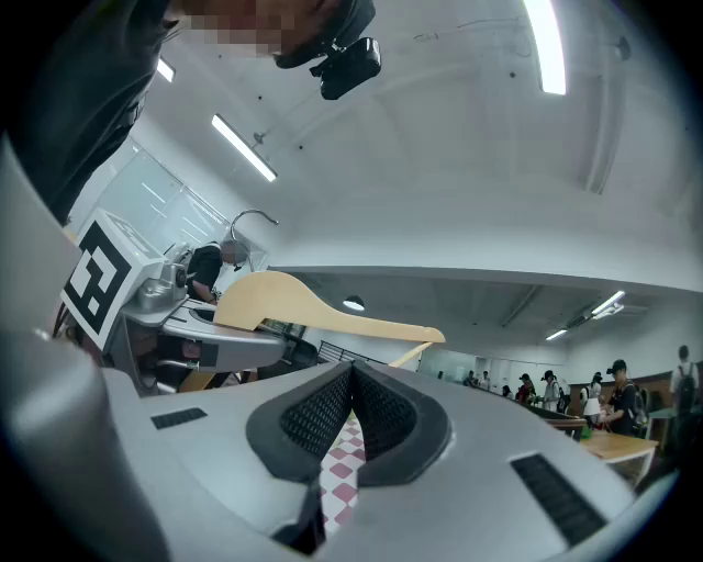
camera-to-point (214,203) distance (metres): 2.51
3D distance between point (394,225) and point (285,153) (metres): 2.48
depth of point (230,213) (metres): 2.76
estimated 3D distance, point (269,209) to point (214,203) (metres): 1.17
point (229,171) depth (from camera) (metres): 2.57
